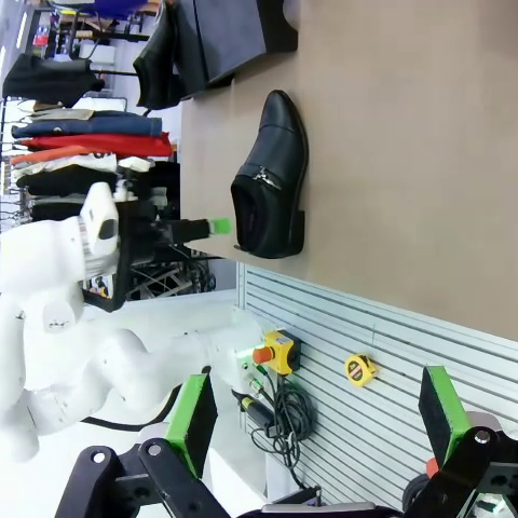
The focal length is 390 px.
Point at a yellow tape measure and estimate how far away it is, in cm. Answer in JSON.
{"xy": [359, 369], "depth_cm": 71.5}
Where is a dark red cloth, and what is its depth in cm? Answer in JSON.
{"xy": [120, 145], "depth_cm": 164.4}
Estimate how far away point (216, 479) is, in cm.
115.8
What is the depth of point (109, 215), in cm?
44.4
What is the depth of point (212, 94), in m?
0.84
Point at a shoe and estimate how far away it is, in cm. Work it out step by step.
Pixel: (266, 188)
Edges: (237, 172), (303, 176)
Size in pixels = √((303 - 237)² + (176 - 172)²) = 66 px
Physical size ≈ 10.1 cm
Distance = focal length · physical size / size in pixels = 390 · 10.1 / 66 = 59.7 cm
